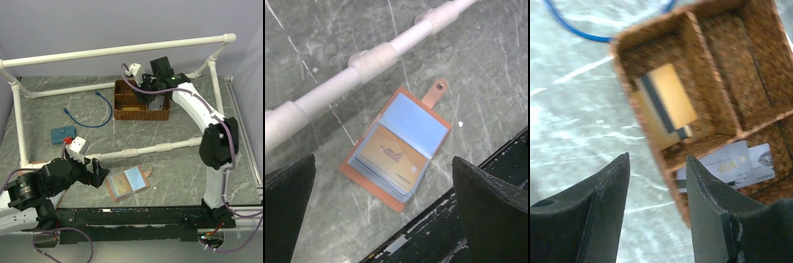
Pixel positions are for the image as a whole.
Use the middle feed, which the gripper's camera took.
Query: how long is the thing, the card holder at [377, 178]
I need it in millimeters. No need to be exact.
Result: ~184 mm
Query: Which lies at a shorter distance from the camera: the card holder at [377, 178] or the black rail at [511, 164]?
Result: the card holder
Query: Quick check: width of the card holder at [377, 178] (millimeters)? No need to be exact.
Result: ~100 mm
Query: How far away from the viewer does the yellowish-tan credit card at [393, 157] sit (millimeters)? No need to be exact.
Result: ~325 mm
